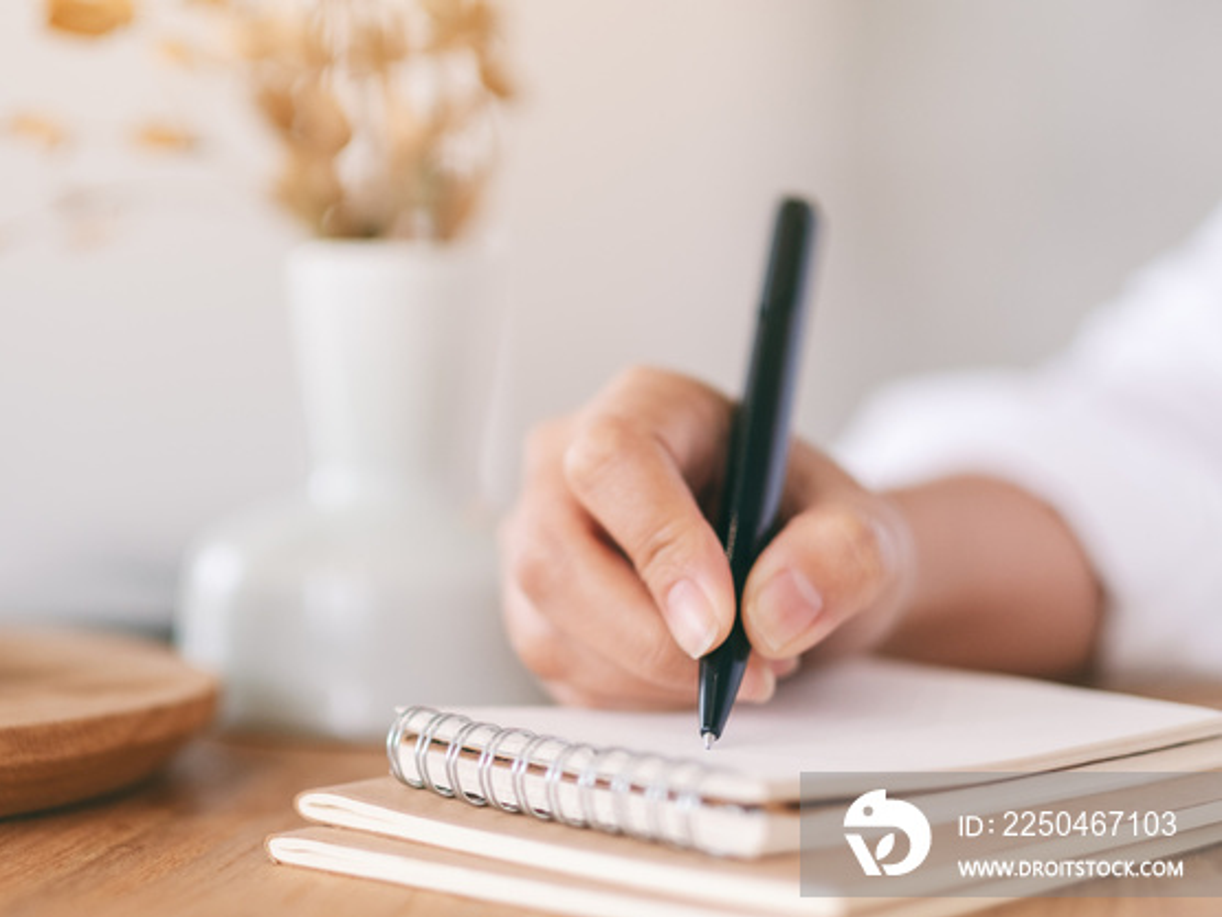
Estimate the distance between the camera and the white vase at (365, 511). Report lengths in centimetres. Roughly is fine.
About 74 cm.

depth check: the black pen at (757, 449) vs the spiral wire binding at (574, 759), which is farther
Probably the black pen.

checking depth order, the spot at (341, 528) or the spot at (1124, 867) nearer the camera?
The spot at (1124, 867) is closer to the camera.

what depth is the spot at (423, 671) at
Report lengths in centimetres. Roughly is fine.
72 cm, roughly.

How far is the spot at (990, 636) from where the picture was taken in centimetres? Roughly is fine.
About 79 cm.

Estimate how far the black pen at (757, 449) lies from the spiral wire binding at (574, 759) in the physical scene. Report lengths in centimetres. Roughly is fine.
It's about 12 cm.

